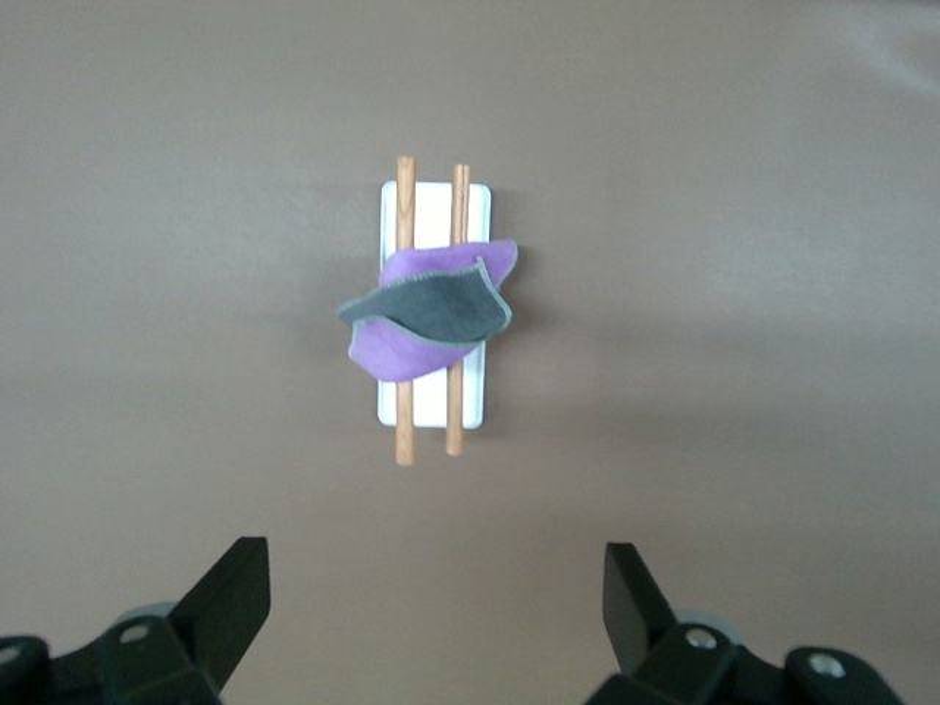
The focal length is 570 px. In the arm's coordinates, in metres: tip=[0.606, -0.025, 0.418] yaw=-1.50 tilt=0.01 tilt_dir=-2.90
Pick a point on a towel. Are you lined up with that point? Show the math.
Towel: pixel (434, 301)
Where the gripper would land: (462, 394)
Offset right in the image ~ -0.018 m
Offset up in the image ~ 0.079 m
Image right, in the arm's axes = (cos(yaw), sin(yaw)) = (cos(-1.50), sin(-1.50)) = (0.071, -0.997)
Image up, in the arm's axes = (-sin(yaw), cos(yaw)) = (0.997, 0.071)
Move = offset right * image right + offset up * image up = -0.018 * (0.071, -0.997) + 0.079 * (0.997, 0.071) = (0.077, 0.024) m
Target = tip + move = (0.606, -0.025) + (0.077, 0.024) = (0.683, -0.001) m
Distance to move = sqrt(0.077**2 + 0.024**2) = 0.081 m
Lined up (within 0.02 m)? 0.081 >= 0.02, so no
